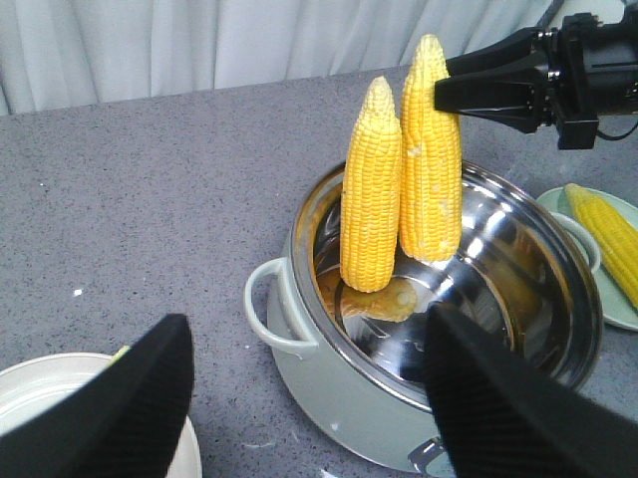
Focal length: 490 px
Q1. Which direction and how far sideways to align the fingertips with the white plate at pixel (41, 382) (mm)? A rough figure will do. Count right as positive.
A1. -196

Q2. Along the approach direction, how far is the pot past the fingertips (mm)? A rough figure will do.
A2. 276

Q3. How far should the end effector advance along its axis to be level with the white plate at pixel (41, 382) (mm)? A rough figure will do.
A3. 201

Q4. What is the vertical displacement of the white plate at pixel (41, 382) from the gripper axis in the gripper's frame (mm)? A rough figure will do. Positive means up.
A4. -180

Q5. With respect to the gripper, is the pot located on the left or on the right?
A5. right

